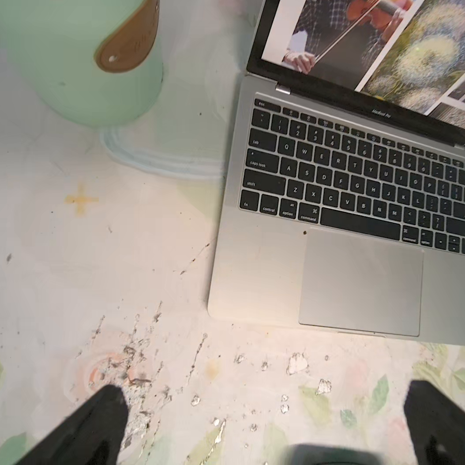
In tool terms, how much left/right and up/down until the tool tip points at the pale green cup near column 71, row 27? Roughly is fine. Write numbers in words. -> Ninety-five millimetres to the left, one hundred one millimetres up
54 millimetres forward along the gripper axis — would that still leave it short of the pale green cup near column 71, row 27? -> Yes
